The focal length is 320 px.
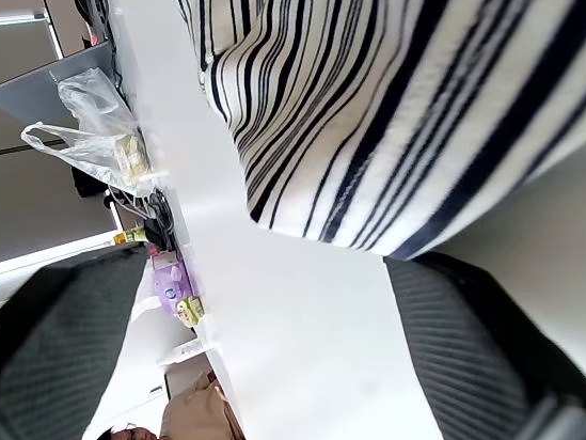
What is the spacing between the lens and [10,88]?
56.7cm

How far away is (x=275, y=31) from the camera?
0.11 m

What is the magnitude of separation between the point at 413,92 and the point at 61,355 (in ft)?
0.28

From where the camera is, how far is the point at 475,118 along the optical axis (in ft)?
0.21

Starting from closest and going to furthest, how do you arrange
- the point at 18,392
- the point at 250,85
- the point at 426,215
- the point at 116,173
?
the point at 18,392
the point at 426,215
the point at 250,85
the point at 116,173

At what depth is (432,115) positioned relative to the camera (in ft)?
0.22

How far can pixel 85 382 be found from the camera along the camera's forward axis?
2.58 inches

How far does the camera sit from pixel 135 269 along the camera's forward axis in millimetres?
86

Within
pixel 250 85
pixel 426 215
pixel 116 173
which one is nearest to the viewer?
pixel 426 215

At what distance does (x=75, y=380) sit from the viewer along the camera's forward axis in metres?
0.06

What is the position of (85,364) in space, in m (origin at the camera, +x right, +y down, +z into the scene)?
(-0.044, 0.031, 0.066)

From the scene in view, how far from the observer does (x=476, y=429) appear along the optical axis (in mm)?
61

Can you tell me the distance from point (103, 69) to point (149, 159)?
0.726ft

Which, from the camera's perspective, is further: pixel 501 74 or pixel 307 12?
pixel 307 12

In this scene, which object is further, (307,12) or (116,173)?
(116,173)

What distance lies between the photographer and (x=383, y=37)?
0.07m

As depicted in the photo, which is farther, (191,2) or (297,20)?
(191,2)

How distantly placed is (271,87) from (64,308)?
0.290ft

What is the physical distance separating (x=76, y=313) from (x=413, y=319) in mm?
72

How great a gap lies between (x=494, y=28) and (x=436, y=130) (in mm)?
18

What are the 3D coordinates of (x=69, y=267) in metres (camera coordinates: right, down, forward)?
(-0.046, 0.010, 0.064)

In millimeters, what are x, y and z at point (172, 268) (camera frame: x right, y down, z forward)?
(-246, 99, 642)
